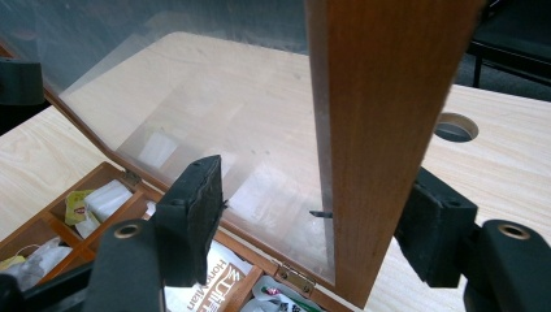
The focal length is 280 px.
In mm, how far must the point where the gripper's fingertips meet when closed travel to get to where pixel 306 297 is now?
99

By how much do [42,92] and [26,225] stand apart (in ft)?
0.461

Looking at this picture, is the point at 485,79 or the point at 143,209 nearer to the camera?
the point at 143,209

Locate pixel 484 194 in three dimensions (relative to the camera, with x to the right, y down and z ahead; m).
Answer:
(0.192, 0.036, 0.257)

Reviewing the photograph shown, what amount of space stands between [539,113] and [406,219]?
1.171 feet

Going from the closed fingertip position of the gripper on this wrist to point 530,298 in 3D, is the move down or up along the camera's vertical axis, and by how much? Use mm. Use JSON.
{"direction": "down", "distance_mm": 17}

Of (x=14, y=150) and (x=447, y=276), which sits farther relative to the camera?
(x=14, y=150)

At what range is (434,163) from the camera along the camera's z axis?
0.287 m

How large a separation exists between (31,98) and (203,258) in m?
0.151

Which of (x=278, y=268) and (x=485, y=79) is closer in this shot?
(x=278, y=268)

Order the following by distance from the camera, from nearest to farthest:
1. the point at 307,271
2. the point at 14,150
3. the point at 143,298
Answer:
1. the point at 143,298
2. the point at 307,271
3. the point at 14,150

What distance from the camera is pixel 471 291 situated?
0.064m

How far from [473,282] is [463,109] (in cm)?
33.4

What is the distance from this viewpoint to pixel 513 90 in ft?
3.981

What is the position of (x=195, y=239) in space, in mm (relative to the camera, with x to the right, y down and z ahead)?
(-20, 21, 70)

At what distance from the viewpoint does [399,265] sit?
0.225 metres

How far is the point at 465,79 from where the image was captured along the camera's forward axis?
1.314 metres

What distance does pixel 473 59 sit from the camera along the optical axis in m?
1.407

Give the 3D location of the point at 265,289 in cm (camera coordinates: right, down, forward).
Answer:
(-0.6, 8.7, 18.3)

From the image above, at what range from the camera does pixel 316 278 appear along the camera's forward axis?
0.168 metres

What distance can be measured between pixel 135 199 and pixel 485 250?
0.788ft

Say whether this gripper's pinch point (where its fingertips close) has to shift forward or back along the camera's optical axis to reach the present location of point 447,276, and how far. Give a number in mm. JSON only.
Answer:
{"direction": "back", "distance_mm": 42}

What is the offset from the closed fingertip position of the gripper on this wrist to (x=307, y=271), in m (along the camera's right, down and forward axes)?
(0.010, 0.061, 0.054)

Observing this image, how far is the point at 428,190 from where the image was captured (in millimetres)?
72

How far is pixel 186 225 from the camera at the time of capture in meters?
0.066

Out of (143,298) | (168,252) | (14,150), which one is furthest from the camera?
(14,150)

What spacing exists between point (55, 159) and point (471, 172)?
48.6 cm
